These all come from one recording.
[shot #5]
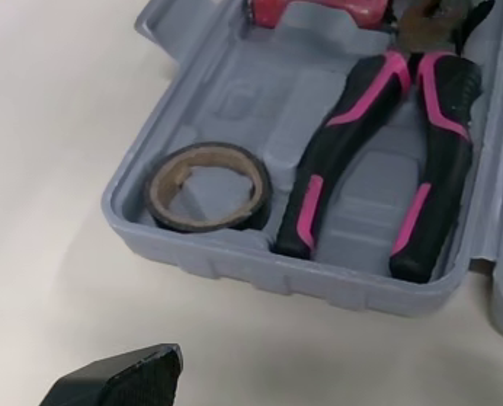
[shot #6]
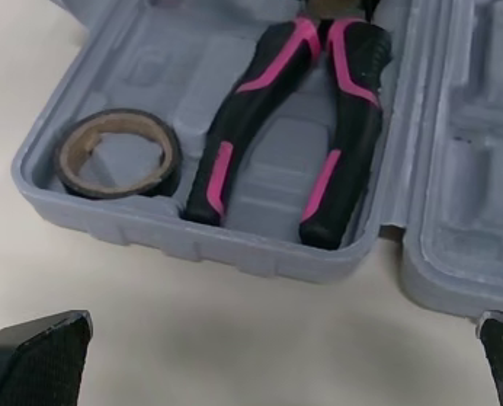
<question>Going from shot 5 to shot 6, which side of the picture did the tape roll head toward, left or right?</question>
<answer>left</answer>
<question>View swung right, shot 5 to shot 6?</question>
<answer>yes</answer>
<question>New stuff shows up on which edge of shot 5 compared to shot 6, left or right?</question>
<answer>left</answer>
